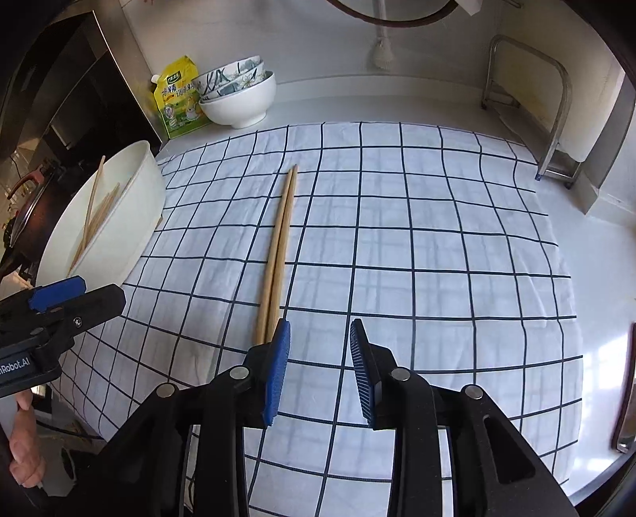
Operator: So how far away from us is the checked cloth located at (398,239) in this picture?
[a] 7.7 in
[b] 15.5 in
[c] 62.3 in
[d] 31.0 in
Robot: [a]
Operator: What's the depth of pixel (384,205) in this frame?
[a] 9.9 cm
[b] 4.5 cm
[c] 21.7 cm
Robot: [c]
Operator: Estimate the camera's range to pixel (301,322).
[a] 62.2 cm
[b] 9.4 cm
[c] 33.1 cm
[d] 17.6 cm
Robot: [d]
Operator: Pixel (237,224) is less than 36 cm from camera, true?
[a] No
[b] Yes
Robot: [b]
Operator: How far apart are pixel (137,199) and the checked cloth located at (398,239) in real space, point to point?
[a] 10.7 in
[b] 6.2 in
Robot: [a]
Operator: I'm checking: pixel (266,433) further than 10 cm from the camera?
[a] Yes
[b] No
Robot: [a]
